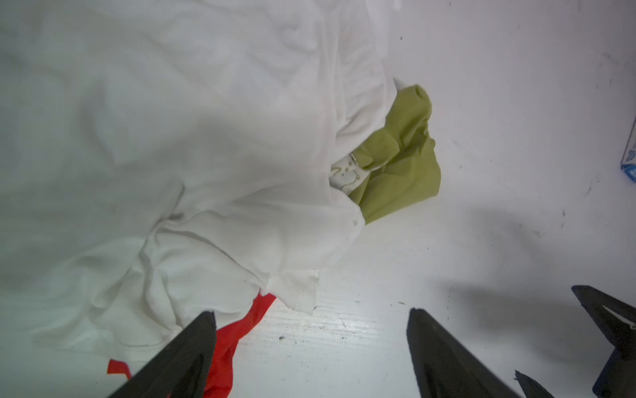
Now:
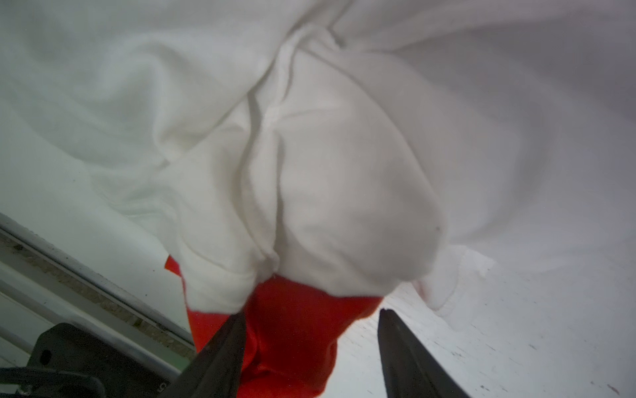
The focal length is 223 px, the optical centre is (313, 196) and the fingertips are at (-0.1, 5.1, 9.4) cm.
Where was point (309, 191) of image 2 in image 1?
[185, 291]
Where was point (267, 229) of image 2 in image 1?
[169, 317]
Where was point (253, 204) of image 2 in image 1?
[158, 308]
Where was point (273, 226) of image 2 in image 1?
[172, 314]
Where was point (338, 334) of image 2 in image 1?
[233, 351]
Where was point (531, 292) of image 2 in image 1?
[343, 274]
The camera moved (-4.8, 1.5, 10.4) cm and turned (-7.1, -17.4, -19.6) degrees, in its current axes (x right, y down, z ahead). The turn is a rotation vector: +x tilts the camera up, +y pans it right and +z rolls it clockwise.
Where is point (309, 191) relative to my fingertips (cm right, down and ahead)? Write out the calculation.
Match in image 1: (185, 291)
Lens distortion: small
Corrected for the turn = (185, 291) rotated by (7.1, 17.4, 19.6) degrees = (250, 221)
Disparity in x = 250 − 309 = -59 px
Pixels from centre = 250 − 313 = -63 px
Depth = (focal length × move right − pixels from centre × move ahead) / disparity = (223 × (-4.8) − (-63) × 10.4) / (-59) = (-1070.4 − (-655.2)) / (-59) = -415.2 / (-59) = 7.0 cm
Right of the camera = (x − centre x) × depth / focal length = (309 − 313) × 7.0 / 223 = -0.1 cm
Down from the camera = (y − centre y) × depth / focal length = (191 − 196) × 7.0 / 223 = -0.2 cm
Offset = (right, down, depth) − fingertips = (-0.1, -0.2, 7.0) − (-0.1, 5.1, 9.4) = (0.0, -5.3, -2.4) cm
Would the fingertips close on that exact spot? no
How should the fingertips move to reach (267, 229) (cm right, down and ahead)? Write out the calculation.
Match in image 1: (169, 317)
Lens distortion: small, but non-square pixels can throw off triangulation
Estimated depth ≈ 7.8 cm
Right of the camera = (x − centre x) × depth / focal length = (267 − 313) × 7.8 / 223 = -1.6 cm
Down from the camera = (y − centre y) × depth / focal length = (229 − 196) × 7.8 / 223 = 1.2 cm
Offset = (right, down, depth) − fingertips = (-1.6, 1.2, 7.8) − (-0.1, 5.1, 9.4) = (-1.5, -3.9, -1.6) cm
Would the fingertips close on that exact spot? no
